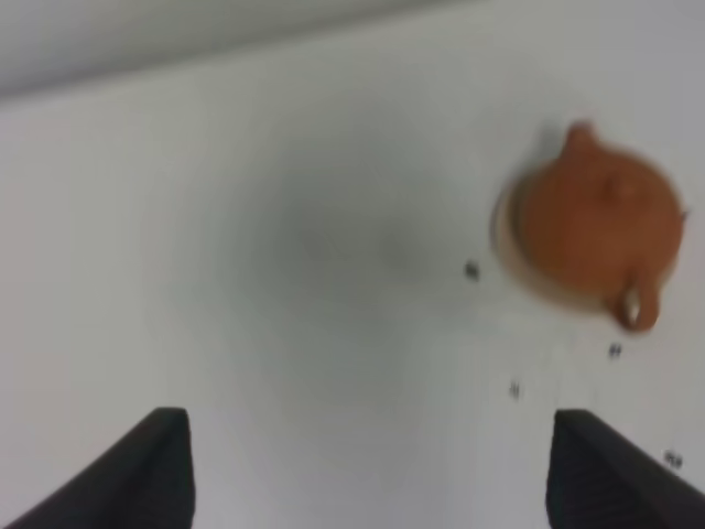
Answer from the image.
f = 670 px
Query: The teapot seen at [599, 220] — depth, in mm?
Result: 356 mm
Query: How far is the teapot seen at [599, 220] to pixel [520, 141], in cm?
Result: 10.2 cm
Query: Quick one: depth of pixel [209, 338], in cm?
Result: 40.6 cm
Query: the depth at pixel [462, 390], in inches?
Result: 15.3 in
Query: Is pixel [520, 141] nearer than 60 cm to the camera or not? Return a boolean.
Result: true
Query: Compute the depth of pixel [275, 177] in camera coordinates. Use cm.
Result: 44.0 cm
